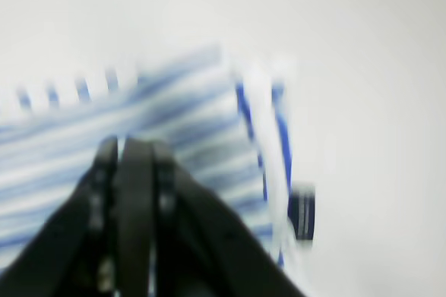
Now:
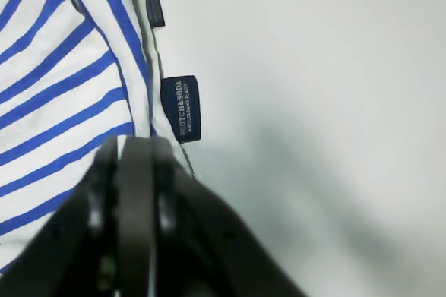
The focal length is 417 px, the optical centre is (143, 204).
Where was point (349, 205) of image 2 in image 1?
out of view
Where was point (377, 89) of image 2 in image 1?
[333, 240]
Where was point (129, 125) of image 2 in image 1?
hidden
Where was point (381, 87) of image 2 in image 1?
[337, 240]
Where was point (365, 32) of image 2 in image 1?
[328, 193]
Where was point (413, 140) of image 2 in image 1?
[358, 286]
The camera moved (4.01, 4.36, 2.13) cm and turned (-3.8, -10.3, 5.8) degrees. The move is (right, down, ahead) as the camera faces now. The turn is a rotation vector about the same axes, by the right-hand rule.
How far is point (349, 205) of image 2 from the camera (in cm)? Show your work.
Same point in image 1: out of view, so can't triangulate
Estimated depth ≈ 18.5 cm
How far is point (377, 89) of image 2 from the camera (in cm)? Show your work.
Same point in image 1: (333, 240)
Lens distortion: small
Corrected for the turn = (333, 240) rotated by (3.8, 10.3, -5.8) degrees = (434, 189)
Parallax in y = 189 − 89 = 100 px
Pixels from centre = 189 − 204 = -15 px
Depth = (focal length × move down − pixels from centre × move ahead) / parallax = (417 × 4.36 − (-15) × 2.13) / 100 = (1818.12 − (-31.95)) / 100 = 1850.07 / 100 = 18.5 cm
